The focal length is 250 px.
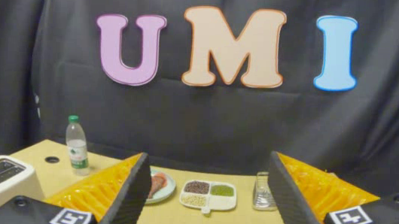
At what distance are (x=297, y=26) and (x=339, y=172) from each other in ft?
2.206

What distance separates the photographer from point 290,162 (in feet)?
0.437

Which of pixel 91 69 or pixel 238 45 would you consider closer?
pixel 238 45

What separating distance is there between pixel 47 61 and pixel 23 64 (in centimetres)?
12.2

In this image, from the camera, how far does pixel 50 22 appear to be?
2.981 feet

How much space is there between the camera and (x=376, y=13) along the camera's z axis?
68.7 cm

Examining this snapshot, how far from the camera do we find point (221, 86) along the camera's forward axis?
2.854 ft

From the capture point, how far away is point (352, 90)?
772mm

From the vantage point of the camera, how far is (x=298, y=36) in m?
0.781

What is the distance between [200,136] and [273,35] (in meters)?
0.498

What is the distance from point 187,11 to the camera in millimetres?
830

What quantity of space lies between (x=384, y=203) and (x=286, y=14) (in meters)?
0.861

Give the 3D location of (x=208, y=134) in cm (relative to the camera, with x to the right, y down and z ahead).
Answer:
(3.1, 9.9, 91.7)

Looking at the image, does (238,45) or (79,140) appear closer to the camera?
(79,140)

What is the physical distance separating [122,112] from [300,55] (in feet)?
2.357

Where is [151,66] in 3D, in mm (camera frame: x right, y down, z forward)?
(-183, -190, 895)

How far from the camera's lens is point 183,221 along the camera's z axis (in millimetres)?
587

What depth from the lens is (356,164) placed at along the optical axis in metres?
0.822

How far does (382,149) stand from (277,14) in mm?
747

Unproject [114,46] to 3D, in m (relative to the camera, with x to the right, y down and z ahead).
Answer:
(-0.340, -0.284, 0.903)

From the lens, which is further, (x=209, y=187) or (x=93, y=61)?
(x=93, y=61)
